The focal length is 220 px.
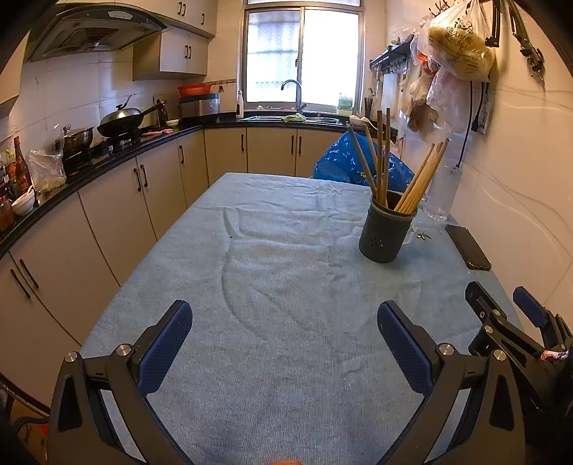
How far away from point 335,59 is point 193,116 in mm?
1380

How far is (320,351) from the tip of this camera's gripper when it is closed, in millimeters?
136

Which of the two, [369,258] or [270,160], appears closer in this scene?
[369,258]

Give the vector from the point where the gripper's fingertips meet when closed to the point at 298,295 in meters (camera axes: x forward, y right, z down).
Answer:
(0.159, 0.018, 0.042)

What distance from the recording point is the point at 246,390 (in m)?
0.181

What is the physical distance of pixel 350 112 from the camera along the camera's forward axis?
1.744 meters

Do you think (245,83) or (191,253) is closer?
(191,253)

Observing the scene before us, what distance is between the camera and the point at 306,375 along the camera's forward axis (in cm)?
19.9

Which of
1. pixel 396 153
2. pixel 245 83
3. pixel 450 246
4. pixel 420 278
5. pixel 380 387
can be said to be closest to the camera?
pixel 380 387

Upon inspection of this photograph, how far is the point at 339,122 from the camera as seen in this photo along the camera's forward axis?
1.547 meters

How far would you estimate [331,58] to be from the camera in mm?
1507

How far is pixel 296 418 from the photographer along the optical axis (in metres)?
0.157

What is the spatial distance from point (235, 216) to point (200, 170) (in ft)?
4.443

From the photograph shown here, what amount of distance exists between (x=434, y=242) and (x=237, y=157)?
4.927ft

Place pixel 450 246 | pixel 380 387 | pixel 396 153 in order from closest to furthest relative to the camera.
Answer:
pixel 380 387 → pixel 450 246 → pixel 396 153

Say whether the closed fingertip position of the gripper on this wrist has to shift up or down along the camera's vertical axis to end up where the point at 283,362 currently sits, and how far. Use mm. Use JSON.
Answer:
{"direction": "down", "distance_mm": 98}

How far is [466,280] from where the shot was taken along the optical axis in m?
0.311

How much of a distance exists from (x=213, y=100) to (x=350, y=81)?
1258mm

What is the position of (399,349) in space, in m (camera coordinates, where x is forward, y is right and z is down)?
(0.084, 0.053, 0.052)

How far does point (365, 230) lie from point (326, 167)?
1.743ft

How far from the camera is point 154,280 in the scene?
0.287 m

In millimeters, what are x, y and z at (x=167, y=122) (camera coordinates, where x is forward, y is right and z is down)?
(1419, -953, -939)

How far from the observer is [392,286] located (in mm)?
307

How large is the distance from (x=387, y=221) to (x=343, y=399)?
250 millimetres

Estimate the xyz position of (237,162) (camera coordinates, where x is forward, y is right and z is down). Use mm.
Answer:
(1606, -367, -592)

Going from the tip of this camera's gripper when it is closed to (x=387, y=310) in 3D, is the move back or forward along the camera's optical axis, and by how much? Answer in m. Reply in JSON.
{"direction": "back", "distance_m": 0.030}

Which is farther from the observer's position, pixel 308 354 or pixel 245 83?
pixel 245 83
